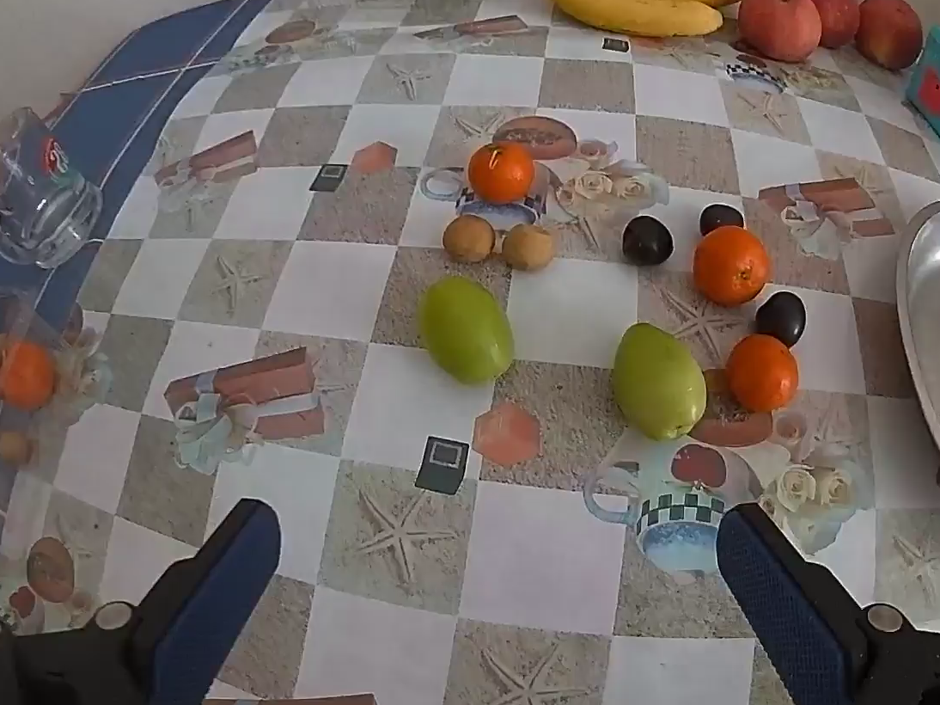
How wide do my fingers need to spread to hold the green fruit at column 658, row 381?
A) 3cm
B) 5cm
B)
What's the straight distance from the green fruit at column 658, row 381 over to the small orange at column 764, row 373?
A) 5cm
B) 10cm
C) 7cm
A)
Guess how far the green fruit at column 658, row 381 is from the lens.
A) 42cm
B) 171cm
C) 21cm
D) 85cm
C)
